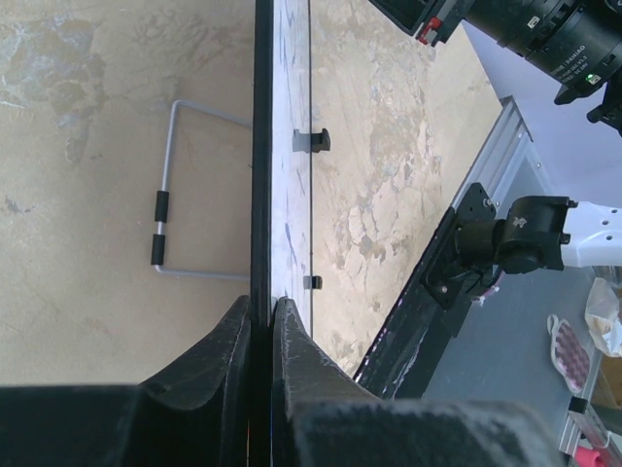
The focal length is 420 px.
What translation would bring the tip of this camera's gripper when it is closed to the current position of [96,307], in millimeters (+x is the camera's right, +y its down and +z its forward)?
(-154, 33, 172)

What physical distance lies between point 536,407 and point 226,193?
0.689m

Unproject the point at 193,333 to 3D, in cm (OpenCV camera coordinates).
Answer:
(-10.6, 8.9, 36.9)

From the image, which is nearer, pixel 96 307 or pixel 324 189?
pixel 96 307

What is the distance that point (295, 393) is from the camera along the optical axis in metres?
0.070

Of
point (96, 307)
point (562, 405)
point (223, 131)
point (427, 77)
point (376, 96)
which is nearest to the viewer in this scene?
point (96, 307)

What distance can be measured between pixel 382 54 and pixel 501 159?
0.301m

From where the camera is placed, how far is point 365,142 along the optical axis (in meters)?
0.519

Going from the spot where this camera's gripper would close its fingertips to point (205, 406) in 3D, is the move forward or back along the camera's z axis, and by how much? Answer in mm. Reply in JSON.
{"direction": "back", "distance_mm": 92}

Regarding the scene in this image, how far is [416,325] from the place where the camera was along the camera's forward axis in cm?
55.6

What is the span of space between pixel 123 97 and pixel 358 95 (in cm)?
28.1

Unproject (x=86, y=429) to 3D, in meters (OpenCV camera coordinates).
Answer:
(-0.017, 0.015, 0.030)

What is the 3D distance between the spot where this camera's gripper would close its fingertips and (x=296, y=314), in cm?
2.7

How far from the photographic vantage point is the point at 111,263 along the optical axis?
0.328 meters

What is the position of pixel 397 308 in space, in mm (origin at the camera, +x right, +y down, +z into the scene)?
(110, 96, 539)

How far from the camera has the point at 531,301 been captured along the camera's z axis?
2.450ft

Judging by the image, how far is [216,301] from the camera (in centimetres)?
38.4

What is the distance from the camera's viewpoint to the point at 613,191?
76.6cm

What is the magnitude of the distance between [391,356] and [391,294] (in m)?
0.077

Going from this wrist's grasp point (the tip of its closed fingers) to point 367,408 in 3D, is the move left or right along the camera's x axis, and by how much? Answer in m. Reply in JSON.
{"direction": "right", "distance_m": 0.021}

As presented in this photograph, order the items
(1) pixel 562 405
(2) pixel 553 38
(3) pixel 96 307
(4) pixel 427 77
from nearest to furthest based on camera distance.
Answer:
(2) pixel 553 38 < (3) pixel 96 307 < (4) pixel 427 77 < (1) pixel 562 405

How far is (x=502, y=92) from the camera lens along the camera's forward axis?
730 mm

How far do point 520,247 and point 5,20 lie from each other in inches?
21.60

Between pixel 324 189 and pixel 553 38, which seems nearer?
pixel 553 38

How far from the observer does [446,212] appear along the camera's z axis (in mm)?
618

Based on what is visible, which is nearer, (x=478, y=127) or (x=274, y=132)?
(x=274, y=132)
